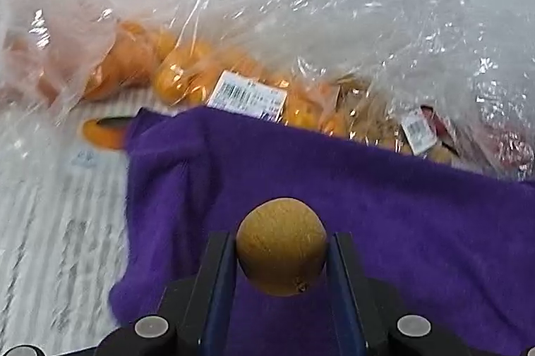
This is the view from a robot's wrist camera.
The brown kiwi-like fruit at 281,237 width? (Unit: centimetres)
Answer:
2.5
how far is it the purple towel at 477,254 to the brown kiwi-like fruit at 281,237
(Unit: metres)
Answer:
0.260
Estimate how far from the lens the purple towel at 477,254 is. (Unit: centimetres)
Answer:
31.1
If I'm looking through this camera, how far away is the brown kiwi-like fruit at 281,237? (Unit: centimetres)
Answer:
11.4
